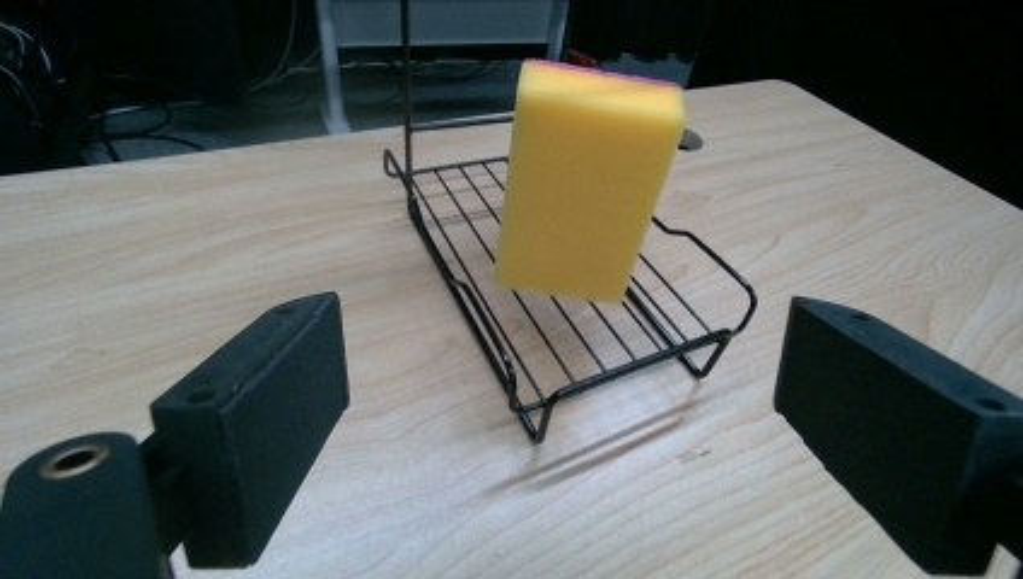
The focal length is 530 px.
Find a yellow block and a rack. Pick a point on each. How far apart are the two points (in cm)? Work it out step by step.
Yellow block: at (599, 126), depth: about 21.1 cm
Rack: at (563, 343), depth: about 30.4 cm
Difference across the image: about 9.7 cm
Depth difference = 30.4 - 21.1 = 9.3 cm
Distance = sqrt(difference across the image^2 + depth difference^2) = sqrt(9.7^2 + 9.3^2) = 13.4 cm
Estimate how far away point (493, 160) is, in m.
0.418
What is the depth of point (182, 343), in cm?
27.1
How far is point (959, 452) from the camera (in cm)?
6.2
